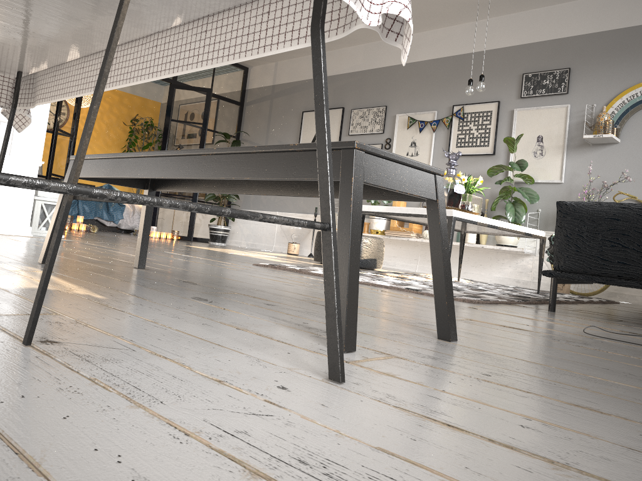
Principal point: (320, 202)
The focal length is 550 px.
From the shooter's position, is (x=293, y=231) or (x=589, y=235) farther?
(x=293, y=231)

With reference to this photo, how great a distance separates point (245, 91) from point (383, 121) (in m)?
3.07

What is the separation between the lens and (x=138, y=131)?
10370 millimetres

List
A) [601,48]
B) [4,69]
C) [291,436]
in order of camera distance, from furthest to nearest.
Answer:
[601,48], [4,69], [291,436]

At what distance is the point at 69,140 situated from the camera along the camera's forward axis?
23.4 ft

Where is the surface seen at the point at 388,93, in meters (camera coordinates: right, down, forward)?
(0.88, -1.43, 7.25)

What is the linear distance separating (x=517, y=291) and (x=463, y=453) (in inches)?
153

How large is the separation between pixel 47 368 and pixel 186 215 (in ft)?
24.9

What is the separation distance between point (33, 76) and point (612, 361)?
87.8 inches

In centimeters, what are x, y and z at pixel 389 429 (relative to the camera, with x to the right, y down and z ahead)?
(8, 28, 69)

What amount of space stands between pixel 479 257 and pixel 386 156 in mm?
5059

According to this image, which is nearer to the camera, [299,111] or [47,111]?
[47,111]

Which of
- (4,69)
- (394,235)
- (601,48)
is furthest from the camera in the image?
(394,235)

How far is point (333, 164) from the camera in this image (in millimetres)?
1284

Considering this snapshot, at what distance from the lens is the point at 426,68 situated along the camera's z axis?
6.89 meters

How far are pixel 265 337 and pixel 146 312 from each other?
334 mm

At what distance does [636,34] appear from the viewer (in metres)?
5.29

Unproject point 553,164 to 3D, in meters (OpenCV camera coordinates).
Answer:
(2.36, -0.39, 5.64)

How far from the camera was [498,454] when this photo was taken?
65cm

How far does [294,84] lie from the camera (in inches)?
335

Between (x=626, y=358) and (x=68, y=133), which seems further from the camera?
(x=68, y=133)

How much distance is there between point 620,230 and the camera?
266cm

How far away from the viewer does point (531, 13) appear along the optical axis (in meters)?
6.04
